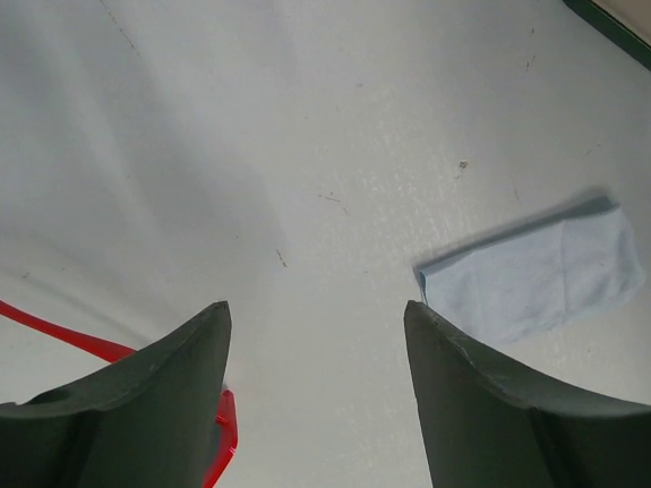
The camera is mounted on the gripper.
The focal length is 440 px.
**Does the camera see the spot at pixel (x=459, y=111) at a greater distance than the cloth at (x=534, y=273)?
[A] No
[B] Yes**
[A] No

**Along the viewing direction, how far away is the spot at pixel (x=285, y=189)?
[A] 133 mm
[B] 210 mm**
[B] 210 mm

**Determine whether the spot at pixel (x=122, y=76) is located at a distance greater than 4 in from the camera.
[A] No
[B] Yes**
[B] Yes

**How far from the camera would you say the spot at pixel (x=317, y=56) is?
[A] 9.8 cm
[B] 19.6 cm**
[B] 19.6 cm

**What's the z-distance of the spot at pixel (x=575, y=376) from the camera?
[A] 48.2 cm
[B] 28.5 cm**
[B] 28.5 cm

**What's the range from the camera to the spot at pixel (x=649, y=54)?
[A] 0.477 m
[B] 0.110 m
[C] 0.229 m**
[C] 0.229 m

